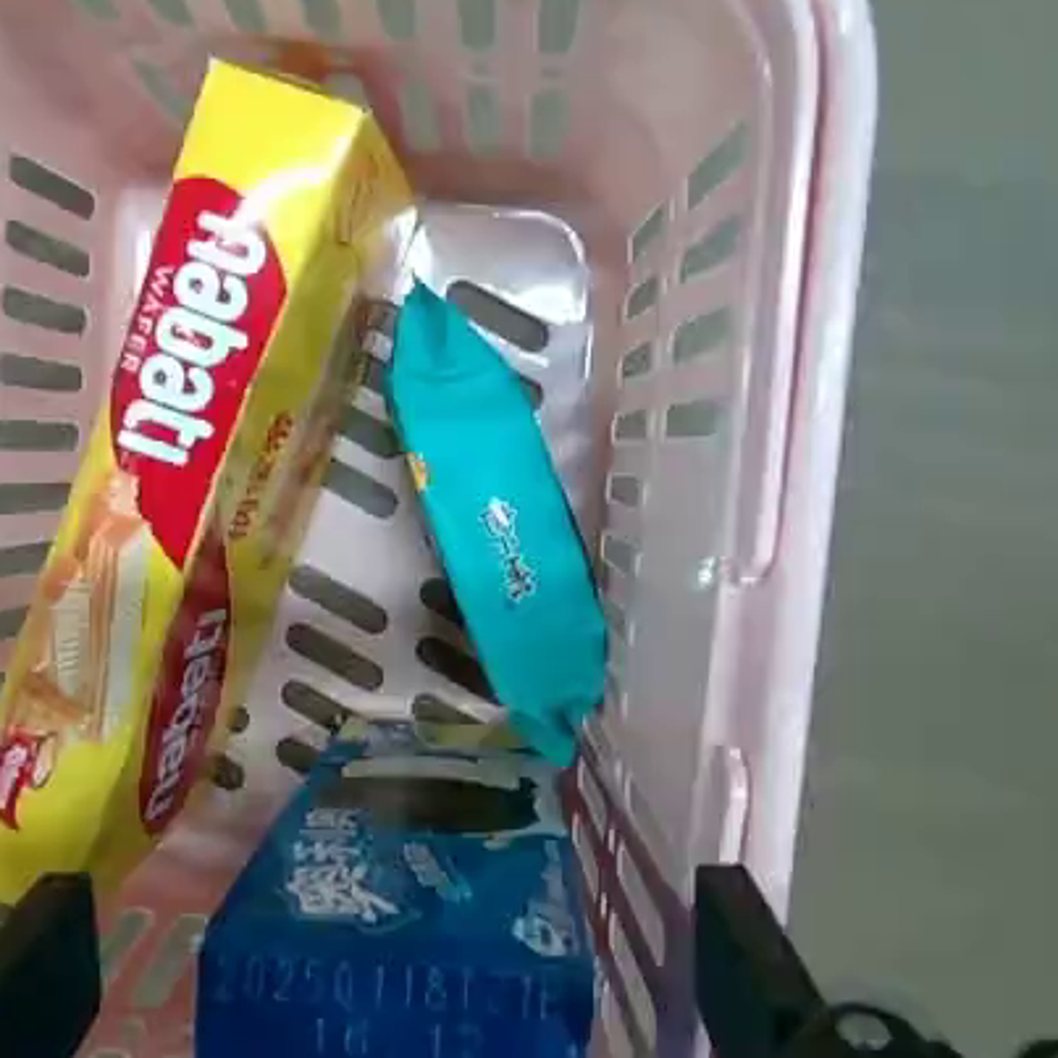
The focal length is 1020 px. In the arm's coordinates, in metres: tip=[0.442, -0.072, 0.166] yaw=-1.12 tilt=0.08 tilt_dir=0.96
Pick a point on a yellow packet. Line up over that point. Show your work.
Yellow packet: pixel (182, 476)
Where the gripper would land: (455, 669)
Gap right in the picture: about -0.055 m
Gap up in the picture: about 0.061 m
Picture right, in the arm's axes = (cos(yaw), sin(yaw)) = (cos(-1.12), sin(-1.12)) = (0.436, -0.900)
Picture up, in the arm's axes = (-sin(yaw), cos(yaw)) = (0.900, 0.436)
Move = gap right * picture right + gap up * picture up = -0.055 * (0.436, -0.900) + 0.061 * (0.900, 0.436) = (0.031, 0.076) m
Target = tip + move = (0.442, -0.072) + (0.031, 0.076) = (0.473, 0.004) m
Length of the move = sqrt(0.031^2 + 0.076^2) = 0.082 m
Lined up already (within 0.02 m)? 0.082 >= 0.02, so no
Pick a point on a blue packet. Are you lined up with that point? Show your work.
Blue packet: pixel (392, 972)
Where the gripper would land: (455, 669)
Gap right in the picture: about -0.001 m
Gap up in the picture: about -0.009 m
Picture right, in the arm's axes = (cos(yaw), sin(yaw)) = (cos(-1.12), sin(-1.12)) = (0.436, -0.900)
Picture up, in the arm's axes = (-sin(yaw), cos(yaw)) = (0.900, 0.436)
Move = gap right * picture right + gap up * picture up = -0.001 * (0.436, -0.900) + (-0.009) * (0.900, 0.436) = (-0.009, -0.003) m
Target = tip + move = (0.442, -0.072) + (-0.009, -0.003) = (0.433, -0.075) m
Length of the move = sqrt((-0.009)^2 + (-0.003)^2) = 0.009 m
Lined up (within 0.02 m)? 0.009 < 0.02, so yes
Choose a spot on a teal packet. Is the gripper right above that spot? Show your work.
Teal packet: pixel (497, 529)
Where the gripper would land: (455, 669)
Gap right in the picture: about 0.014 m
Gap up in the picture: about 0.047 m
Picture right, in the arm's axes = (cos(yaw), sin(yaw)) = (cos(-1.12), sin(-1.12)) = (0.436, -0.900)
Picture up, in the arm's axes = (-sin(yaw), cos(yaw)) = (0.900, 0.436)
Move = gap right * picture right + gap up * picture up = 0.014 * (0.436, -0.900) + 0.047 * (0.900, 0.436) = (0.048, 0.008) m
Target = tip + move = (0.442, -0.072) + (0.048, 0.008) = (0.490, -0.064) m
Length of the move = sqrt(0.048^2 + 0.008^2) = 0.049 m
Lined up (within 0.02 m)? 0.049 >= 0.02, so no
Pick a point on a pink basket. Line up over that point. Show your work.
Pink basket: pixel (812, 279)
Where the gripper would land: (455, 669)
Gap right in the picture: about 0.063 m
Gap up in the picture: about 0.091 m
Picture right, in the arm's axes = (cos(yaw), sin(yaw)) = (cos(-1.12), sin(-1.12)) = (0.436, -0.900)
Picture up, in the arm's axes = (-sin(yaw), cos(yaw)) = (0.900, 0.436)
Move = gap right * picture right + gap up * picture up = 0.063 * (0.436, -0.900) + 0.091 * (0.900, 0.436) = (0.109, -0.017) m
Target = tip + move = (0.442, -0.072) + (0.109, -0.017) = (0.551, -0.089) m
Length of the move = sqrt(0.109^2 + (-0.017)^2) = 0.110 m
Lined up already (within 0.02 m)? 0.110 >= 0.02, so no
